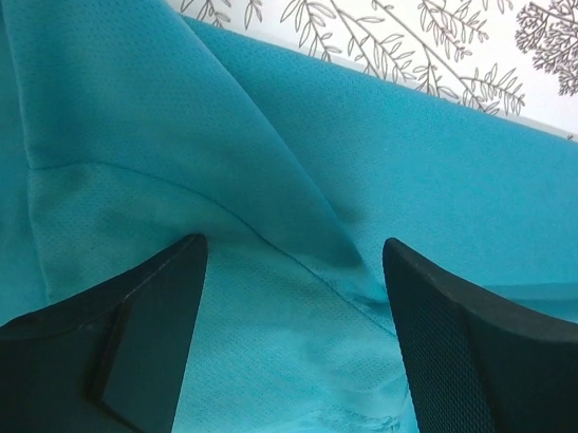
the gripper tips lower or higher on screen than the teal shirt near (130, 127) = lower
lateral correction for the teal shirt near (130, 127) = left
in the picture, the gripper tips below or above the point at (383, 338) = above
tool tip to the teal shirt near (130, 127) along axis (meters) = 0.019
